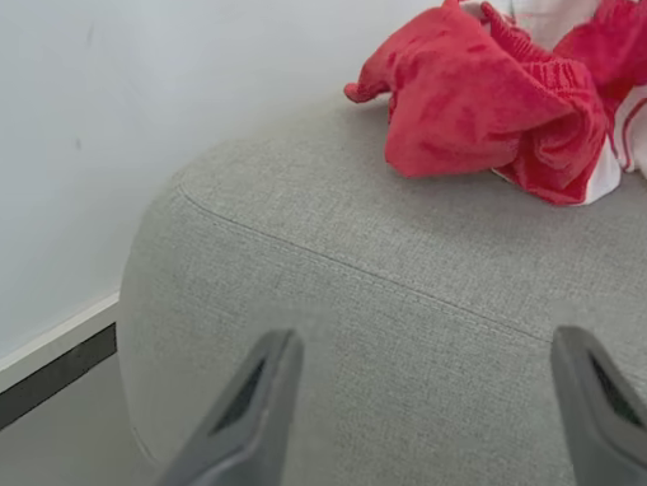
The surface at (159, 56) vs the surface at (300, 229): is the first one nearer the camera? Return JSON.
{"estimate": false}

What's the distance to the surface at (204, 157) from the camera position? (Unit: m) Return JSON.
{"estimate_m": 0.431}

Distance of the surface at (580, 10) from camera < 0.6 metres? Return JSON.
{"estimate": true}

What's the camera depth reading for the surface at (292, 208)? (Unit: m) Return JSON.
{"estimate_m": 0.369}

Along the viewing direction, how far away is the surface at (516, 255)? (Unit: m) Return JSON.
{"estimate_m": 0.324}

Let me know the depth of the surface at (613, 239). (Unit: m) Return JSON.
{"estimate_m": 0.326}

Please compute the straight-line distance between the surface at (580, 10) and the surface at (613, 239). (Unit: m) Return JSON.
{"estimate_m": 0.141}

What's the as-the-crow-flies distance from the surface at (204, 157) to the surface at (292, 208)? (Unit: m) Return JSON.
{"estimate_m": 0.094}

